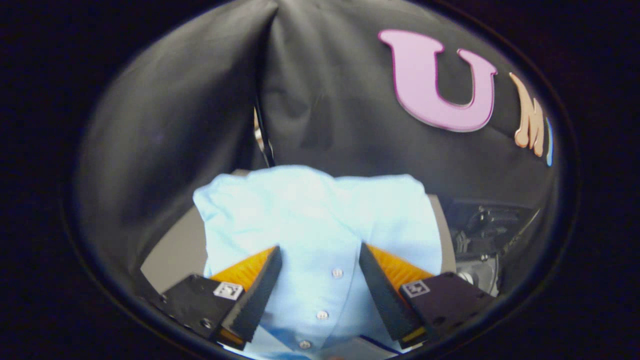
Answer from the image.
**Question:** I want to know how far the light blue button-up shirt at pixel (310,219) is from the camera. [centimetres] Just the number.
**Answer:** 18.1

**Question:** Out of the spot at pixel (229,203) and the spot at pixel (373,136), which one is the farther away?
**Answer:** spot at pixel (373,136)

**Question:** What distance separates the spot at pixel (229,203) from the spot at pixel (217,243), in centimetres? Just the number.
**Answer:** 6.9

**Question:** Is the gap between the camera and the spot at pixel (328,242) smaller than 10 centimeters? (Y/N)
**Answer:** N

**Question:** Between the spot at pixel (368,88) and the spot at pixel (206,127), what's closest to the camera?
**Answer:** spot at pixel (206,127)

**Question:** How far back from the lens is the spot at pixel (317,180), in centimetres? Just the number.
**Answer:** 23.0

